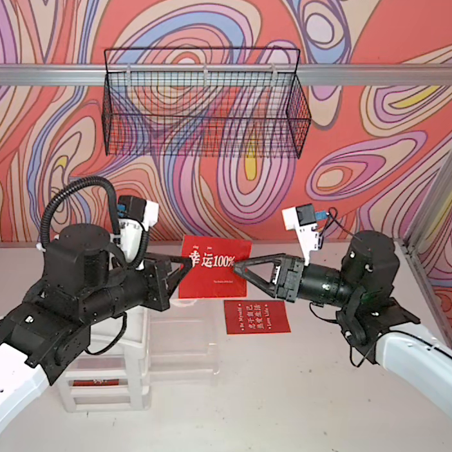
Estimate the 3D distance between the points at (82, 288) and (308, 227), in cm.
36.8
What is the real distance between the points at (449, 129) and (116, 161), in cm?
73.6
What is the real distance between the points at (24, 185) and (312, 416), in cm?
82.7
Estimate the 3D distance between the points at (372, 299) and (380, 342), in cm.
7.5
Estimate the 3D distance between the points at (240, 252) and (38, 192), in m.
0.61
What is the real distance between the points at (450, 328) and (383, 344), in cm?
64.1
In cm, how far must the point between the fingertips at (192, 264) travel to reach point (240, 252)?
11.4
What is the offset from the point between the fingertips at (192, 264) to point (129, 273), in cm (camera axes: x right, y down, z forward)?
-8.5, 1.7, -8.3
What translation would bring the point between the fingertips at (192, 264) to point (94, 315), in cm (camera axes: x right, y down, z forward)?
-12.4, 6.8, -11.5
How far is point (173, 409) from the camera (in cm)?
93.9
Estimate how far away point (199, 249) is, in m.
0.69
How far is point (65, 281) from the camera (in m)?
0.51
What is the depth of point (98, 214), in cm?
119.9
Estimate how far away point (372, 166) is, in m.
1.11
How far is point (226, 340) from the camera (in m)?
1.05
